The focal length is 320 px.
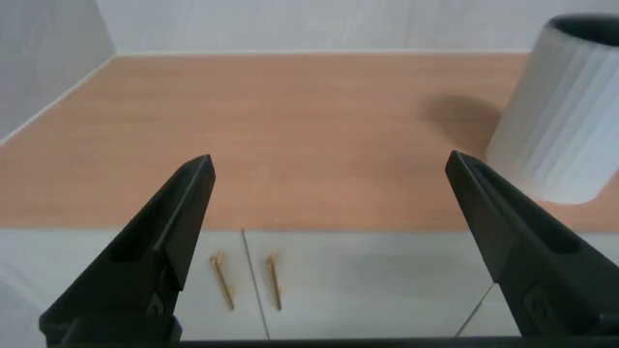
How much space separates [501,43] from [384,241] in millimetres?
728

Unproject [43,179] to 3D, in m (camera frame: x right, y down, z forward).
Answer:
(-0.390, 0.004, 0.458)

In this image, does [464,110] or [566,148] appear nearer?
[566,148]

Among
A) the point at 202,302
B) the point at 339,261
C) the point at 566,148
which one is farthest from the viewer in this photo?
the point at 202,302

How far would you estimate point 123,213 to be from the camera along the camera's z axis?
1.324 feet

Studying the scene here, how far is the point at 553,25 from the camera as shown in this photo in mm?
354

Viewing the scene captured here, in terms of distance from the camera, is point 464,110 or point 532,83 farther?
point 464,110

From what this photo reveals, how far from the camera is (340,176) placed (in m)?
0.45

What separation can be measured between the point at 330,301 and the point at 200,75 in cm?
56.7

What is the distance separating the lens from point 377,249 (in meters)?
0.43

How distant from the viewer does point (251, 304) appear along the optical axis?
56.2 centimetres

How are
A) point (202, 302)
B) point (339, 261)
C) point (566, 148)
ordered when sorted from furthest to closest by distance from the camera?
point (202, 302) > point (339, 261) > point (566, 148)

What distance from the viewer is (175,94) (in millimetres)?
658

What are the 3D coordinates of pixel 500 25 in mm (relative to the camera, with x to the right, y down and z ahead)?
(484, -382, 788)

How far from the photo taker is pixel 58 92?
666 millimetres

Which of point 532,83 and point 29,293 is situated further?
point 29,293

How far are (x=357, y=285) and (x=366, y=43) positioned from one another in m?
0.62

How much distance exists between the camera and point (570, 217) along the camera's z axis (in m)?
0.39

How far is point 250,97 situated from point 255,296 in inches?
15.04

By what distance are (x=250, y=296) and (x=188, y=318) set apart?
160mm

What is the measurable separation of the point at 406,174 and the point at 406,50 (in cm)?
52.5

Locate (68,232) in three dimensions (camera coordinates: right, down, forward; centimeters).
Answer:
(-30.5, 7.1, 39.6)

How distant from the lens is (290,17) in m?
0.78
